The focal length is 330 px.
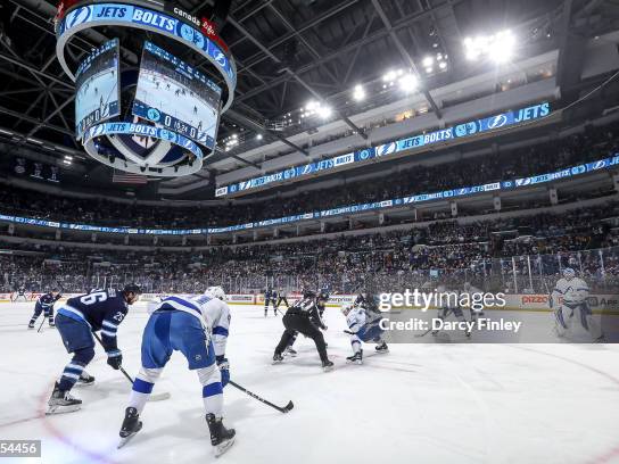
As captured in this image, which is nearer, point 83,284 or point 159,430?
point 159,430

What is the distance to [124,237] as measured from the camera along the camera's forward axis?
1526 inches

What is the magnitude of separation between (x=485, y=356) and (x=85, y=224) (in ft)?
127

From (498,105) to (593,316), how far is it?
547 inches

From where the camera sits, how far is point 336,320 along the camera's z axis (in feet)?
44.6

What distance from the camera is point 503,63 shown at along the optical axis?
17.2 metres

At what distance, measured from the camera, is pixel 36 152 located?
31.9 m

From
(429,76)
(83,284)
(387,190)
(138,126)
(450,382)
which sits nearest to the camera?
(450,382)

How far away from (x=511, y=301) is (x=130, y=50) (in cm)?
1990

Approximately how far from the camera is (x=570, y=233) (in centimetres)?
2013

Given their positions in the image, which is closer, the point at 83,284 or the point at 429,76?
the point at 429,76

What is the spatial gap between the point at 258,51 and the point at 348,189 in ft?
55.0

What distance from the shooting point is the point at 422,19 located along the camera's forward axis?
14.6 meters

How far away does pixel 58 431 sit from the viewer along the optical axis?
309 cm

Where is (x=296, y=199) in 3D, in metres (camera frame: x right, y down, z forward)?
(-1.39, -3.36, 34.57)

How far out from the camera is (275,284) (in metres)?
20.3

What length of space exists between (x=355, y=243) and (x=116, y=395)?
86.2 feet

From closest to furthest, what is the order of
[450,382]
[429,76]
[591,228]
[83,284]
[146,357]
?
[146,357], [450,382], [429,76], [591,228], [83,284]

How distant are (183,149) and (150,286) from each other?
53.8ft

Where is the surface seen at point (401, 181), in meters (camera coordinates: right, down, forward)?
(7.78, -4.31, 28.59)

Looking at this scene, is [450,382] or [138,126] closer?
[450,382]

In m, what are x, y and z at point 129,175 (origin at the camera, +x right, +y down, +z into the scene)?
(-11.95, -3.72, 21.81)

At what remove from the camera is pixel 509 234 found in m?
23.3
